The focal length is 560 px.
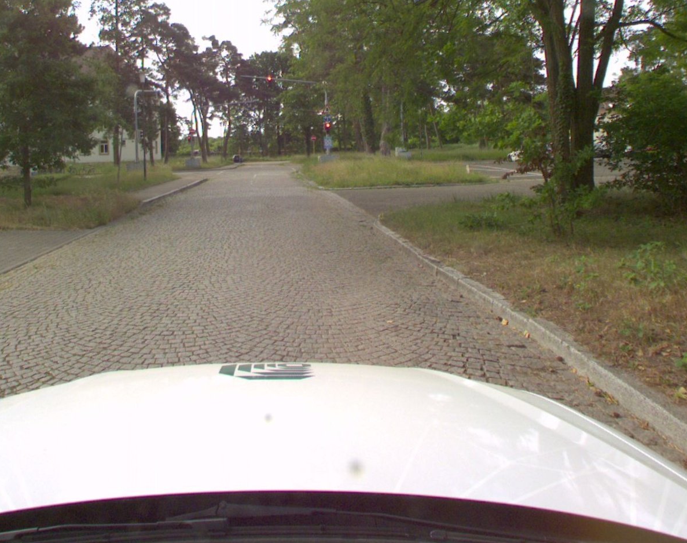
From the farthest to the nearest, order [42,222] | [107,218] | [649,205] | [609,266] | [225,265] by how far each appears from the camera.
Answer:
[107,218] > [42,222] > [649,205] > [225,265] > [609,266]

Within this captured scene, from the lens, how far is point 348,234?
10.7m

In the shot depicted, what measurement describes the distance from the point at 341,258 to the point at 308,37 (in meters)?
6.76

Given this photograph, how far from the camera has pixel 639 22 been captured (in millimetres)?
11221

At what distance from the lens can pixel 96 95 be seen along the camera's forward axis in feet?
49.7

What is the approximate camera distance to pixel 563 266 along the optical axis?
20.0 feet

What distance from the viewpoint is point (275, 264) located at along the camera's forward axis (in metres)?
7.56

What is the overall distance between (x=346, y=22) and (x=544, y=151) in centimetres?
424

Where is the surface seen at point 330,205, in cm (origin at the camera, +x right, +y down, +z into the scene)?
(-45, -185, 1613)

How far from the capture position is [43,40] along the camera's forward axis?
1318 centimetres

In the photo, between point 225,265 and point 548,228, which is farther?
point 548,228

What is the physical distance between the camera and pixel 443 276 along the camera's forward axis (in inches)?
283

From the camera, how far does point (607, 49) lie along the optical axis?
11.1 metres

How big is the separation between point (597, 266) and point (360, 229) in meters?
5.89

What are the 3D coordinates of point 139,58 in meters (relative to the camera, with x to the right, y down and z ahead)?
(-20.33, -20.43, 50.66)

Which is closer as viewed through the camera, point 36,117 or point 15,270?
point 15,270

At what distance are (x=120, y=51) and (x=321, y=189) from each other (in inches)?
1497

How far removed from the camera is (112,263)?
786cm

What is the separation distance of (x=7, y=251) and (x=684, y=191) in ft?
38.5

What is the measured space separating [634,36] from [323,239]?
8.76 metres

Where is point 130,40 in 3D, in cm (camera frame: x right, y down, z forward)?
(-2209, -2313, 5233)

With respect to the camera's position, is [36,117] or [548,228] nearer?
[548,228]

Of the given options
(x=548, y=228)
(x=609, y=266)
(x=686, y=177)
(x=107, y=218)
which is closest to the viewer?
(x=609, y=266)
